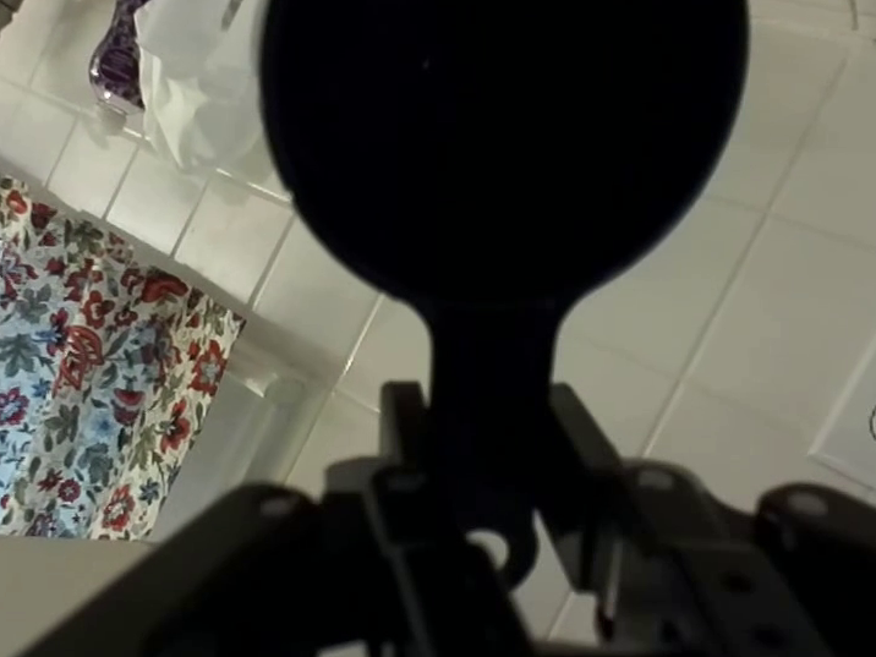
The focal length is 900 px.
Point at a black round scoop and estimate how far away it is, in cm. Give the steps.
Pixel: (507, 42)
Endpoints: (282, 176), (706, 176)
Size in pixels = 706 - 282 = 424 px
Physical size ≈ 6.6 cm
Distance = focal length * physical size / size in pixels = 900 * 6.6 / 424 = 14.0 cm
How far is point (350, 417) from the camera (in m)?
0.685
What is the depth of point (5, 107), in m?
1.001
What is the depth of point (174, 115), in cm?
58.9
